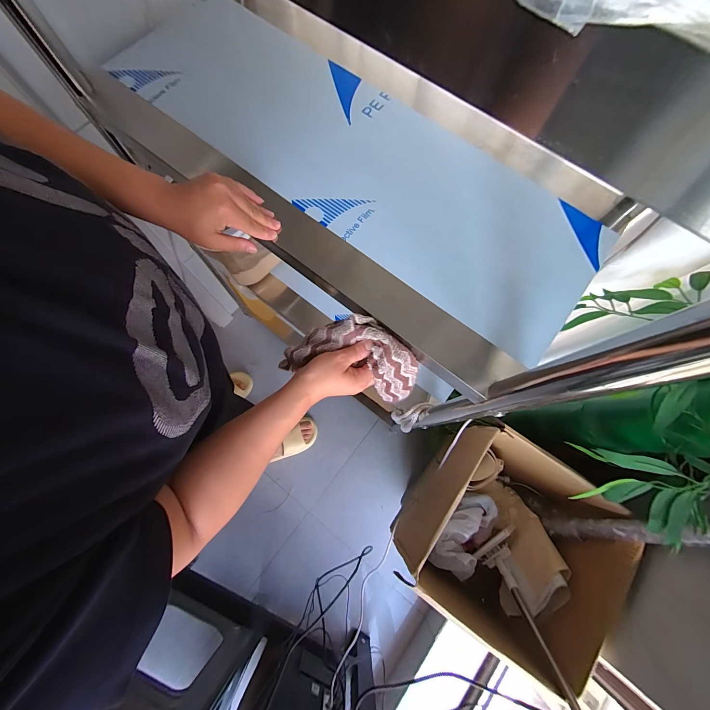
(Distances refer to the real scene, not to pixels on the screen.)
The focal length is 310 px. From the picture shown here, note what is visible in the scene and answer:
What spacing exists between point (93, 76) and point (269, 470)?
1.101 m

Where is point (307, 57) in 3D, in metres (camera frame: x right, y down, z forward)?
(-0.075, -0.474, 0.491)

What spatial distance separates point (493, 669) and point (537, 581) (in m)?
0.432

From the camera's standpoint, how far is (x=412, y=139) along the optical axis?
1.530ft

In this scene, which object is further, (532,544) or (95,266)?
(532,544)

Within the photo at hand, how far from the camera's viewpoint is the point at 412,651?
0.928m

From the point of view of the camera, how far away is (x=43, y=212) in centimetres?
18.7

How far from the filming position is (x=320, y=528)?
1066mm

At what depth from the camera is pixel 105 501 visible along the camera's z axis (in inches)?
7.09

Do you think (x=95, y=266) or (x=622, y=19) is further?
(x=95, y=266)

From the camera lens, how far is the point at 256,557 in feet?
3.552

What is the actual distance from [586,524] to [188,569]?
3.573 ft

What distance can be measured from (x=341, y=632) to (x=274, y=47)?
1.518m

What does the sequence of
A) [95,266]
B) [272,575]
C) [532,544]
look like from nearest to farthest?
1. [95,266]
2. [532,544]
3. [272,575]

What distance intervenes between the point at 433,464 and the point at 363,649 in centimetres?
62.3

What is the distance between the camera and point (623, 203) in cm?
43.0

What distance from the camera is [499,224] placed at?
0.440 m

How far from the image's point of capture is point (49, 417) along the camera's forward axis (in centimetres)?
16.0

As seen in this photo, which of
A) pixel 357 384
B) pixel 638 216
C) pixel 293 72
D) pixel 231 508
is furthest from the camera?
pixel 293 72

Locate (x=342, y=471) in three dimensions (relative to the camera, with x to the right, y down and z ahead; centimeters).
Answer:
(-4.9, 46.6, 123.6)

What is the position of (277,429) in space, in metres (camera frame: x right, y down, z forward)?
(-0.086, 0.083, 0.342)

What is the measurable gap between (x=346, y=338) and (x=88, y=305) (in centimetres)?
24.3
